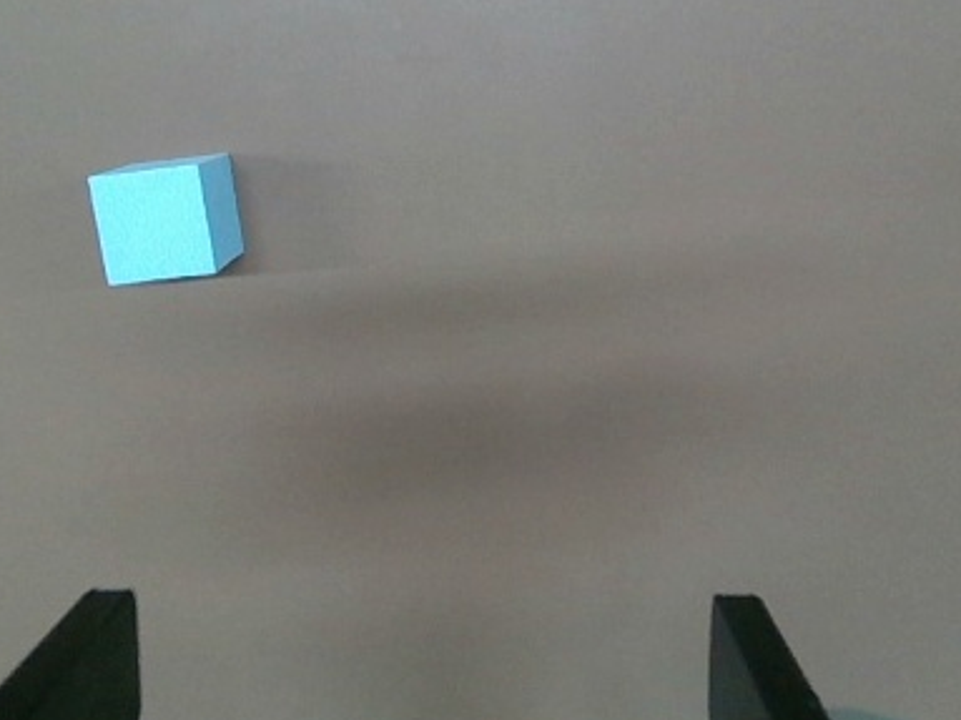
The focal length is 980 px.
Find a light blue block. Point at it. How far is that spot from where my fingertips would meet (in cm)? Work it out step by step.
Where the fingertips would meet: pixel (428, 614), depth ≈ 16.4 cm
Light blue block: pixel (166, 217), depth ≈ 51.2 cm
Ahead = object depth - fingertip depth = 51.2 - 16.4 = 34.8 cm
Right of the fingertips ≈ -16.0 cm
Down from the fingertips ≈ -7.8 cm
Total distance = sqrt(ahead^2 + right^2 + down^2) = sqrt(34.8^2 + (-16.0)^2 + (-7.8)^2) = 39.1 cm
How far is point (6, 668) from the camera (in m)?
0.64
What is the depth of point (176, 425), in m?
0.60
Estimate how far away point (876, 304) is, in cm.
57.9
